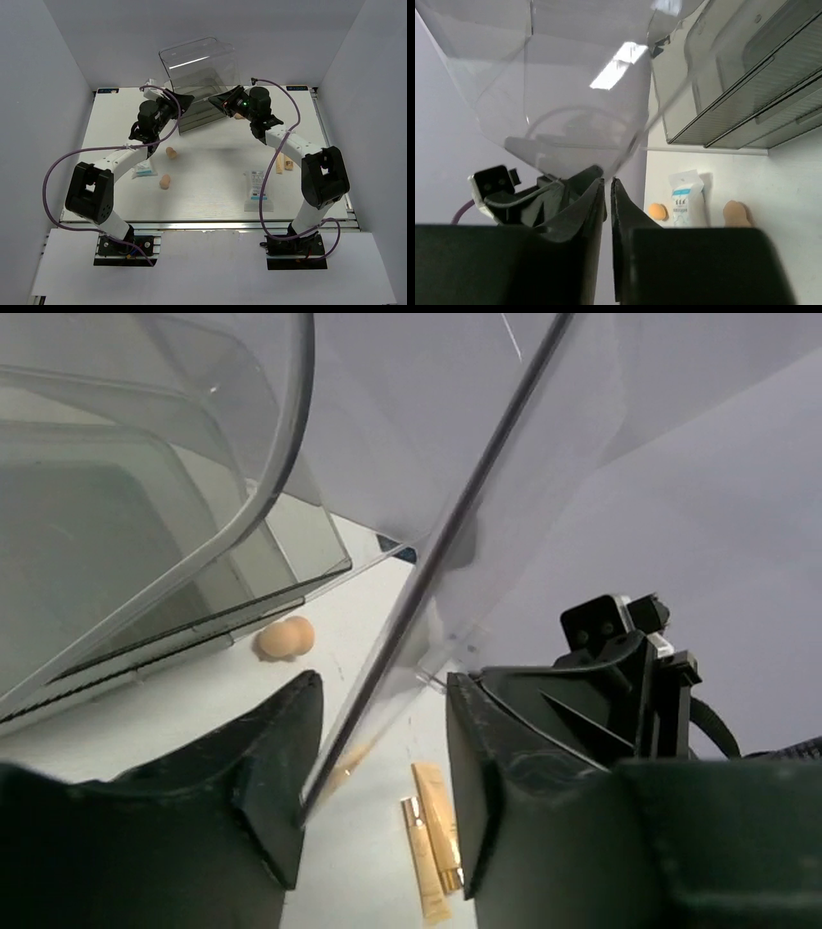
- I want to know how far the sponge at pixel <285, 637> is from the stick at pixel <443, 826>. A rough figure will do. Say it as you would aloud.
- Twenty-eight centimetres
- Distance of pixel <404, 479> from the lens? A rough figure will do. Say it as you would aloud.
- Sixty-five centimetres
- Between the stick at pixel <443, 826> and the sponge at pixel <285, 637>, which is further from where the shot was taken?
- The stick
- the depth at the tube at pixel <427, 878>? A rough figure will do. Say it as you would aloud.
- Fifty-three centimetres
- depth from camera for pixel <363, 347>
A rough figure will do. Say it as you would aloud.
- Forty-three centimetres
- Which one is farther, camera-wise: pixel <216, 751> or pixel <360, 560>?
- Pixel <360, 560>
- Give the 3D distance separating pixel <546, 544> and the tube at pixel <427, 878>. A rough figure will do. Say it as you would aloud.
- Fifty-one centimetres
